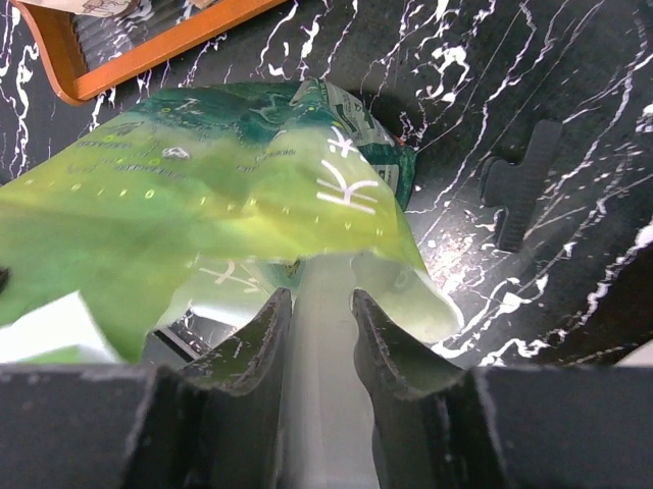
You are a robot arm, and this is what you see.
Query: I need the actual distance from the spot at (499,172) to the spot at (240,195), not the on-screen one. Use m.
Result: 0.21 m
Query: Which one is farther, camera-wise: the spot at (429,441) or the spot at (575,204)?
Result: the spot at (575,204)
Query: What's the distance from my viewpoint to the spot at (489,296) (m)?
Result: 0.33 m
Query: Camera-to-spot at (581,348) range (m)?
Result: 0.32 m
